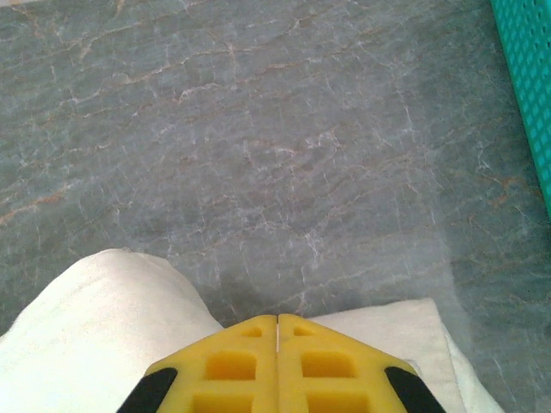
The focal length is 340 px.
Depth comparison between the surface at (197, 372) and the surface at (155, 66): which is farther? The surface at (155, 66)
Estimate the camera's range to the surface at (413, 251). Around 244 millimeters
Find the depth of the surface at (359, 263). Around 249 millimeters
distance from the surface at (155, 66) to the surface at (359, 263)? Around 273 millimeters
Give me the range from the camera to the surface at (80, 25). Around 372 millimeters
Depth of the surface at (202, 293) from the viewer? Around 262 millimeters
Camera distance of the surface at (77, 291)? Around 158 millimeters
